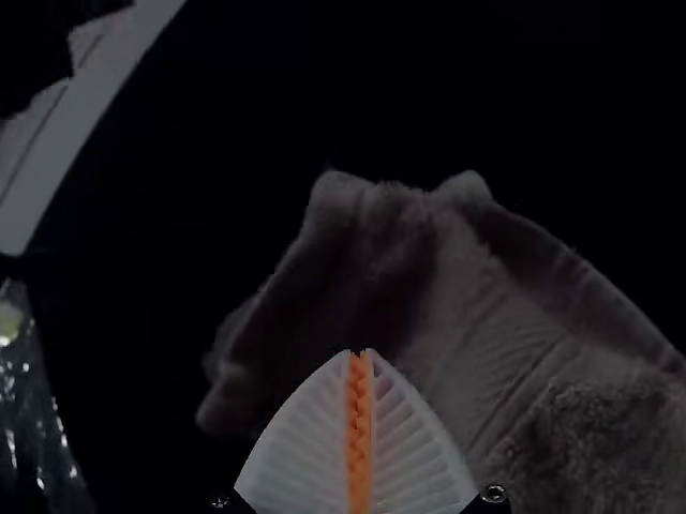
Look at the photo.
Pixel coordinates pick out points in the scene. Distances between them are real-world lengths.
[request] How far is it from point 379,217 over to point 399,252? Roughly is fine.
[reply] Around 1 cm
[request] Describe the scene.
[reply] A soft, greyish piece of fabric lies crumpled on a very dark surface. A closed gripper with white ribbed fingers and an orange middle points toward it from the bottom. At the left are a pale curved edge and some shiny, clear plastic-like material.
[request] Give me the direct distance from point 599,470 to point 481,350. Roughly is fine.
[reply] Around 5 cm
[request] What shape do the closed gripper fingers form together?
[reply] A pointed arch
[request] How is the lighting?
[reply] The photo is very dim, with much of the background nearly black.
